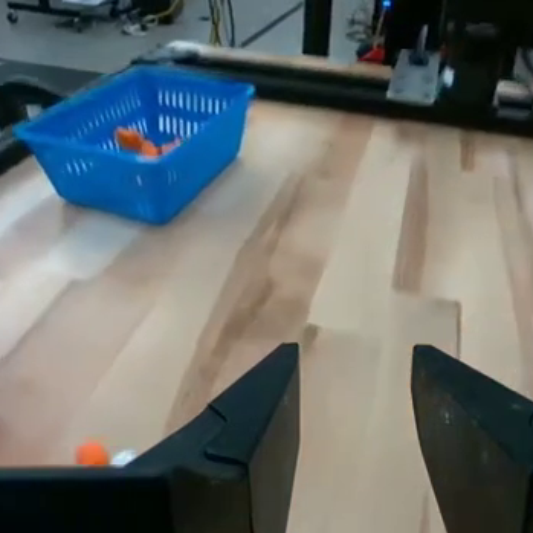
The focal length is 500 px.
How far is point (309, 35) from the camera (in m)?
2.512
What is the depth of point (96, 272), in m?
0.306
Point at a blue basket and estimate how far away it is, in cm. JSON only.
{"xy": [164, 101], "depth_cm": 44.1}
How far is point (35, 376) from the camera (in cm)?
24.4
